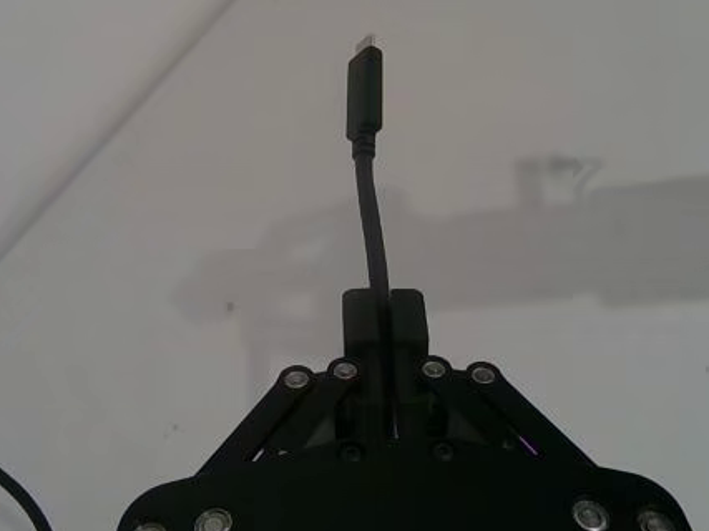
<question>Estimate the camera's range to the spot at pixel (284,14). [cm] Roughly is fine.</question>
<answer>approx. 49 cm</answer>
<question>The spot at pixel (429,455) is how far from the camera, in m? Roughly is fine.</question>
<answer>approx. 0.12 m</answer>
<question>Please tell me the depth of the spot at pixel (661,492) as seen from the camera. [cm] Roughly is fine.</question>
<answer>approx. 11 cm</answer>
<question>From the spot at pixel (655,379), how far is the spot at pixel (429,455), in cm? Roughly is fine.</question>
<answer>approx. 18 cm</answer>
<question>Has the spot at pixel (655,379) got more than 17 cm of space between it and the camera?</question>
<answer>yes</answer>
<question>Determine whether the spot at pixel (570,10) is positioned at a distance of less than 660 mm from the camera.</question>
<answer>yes</answer>
